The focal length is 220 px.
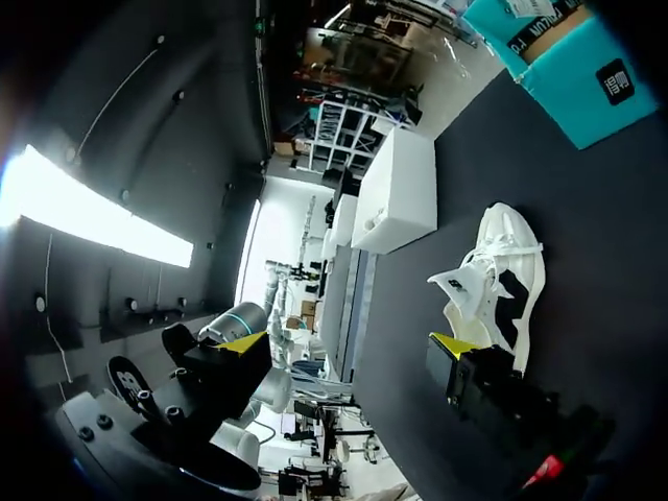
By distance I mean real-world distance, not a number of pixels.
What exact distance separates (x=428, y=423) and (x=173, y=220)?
3874 mm

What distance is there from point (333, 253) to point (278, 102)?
266.8 centimetres

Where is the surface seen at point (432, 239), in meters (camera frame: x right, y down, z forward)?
(0.216, -0.045, 0.543)

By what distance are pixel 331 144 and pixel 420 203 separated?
3844 mm

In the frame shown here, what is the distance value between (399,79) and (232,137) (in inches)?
150.89

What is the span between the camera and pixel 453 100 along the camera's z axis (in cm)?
173.9

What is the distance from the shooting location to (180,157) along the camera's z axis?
90.30 inches

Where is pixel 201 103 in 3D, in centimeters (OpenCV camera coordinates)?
(-228.5, -236.6, 217.3)

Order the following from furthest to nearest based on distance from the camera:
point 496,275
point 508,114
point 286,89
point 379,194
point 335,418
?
point 335,418
point 286,89
point 379,194
point 508,114
point 496,275

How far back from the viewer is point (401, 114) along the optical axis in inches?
107.97

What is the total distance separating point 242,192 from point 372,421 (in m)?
5.190

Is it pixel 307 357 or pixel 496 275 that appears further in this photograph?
pixel 307 357

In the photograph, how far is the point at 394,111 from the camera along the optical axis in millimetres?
2709

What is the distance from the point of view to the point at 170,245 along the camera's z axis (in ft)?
5.391

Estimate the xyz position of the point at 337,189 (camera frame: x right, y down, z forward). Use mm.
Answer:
(-234, -1303, 4098)

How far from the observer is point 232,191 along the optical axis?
452.0cm

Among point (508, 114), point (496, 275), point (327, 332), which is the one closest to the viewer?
point (496, 275)

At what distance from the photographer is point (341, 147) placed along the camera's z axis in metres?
3.894

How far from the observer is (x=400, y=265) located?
71.6cm

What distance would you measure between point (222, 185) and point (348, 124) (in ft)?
9.748

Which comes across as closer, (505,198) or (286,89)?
(505,198)

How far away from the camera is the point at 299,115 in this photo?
9.505ft
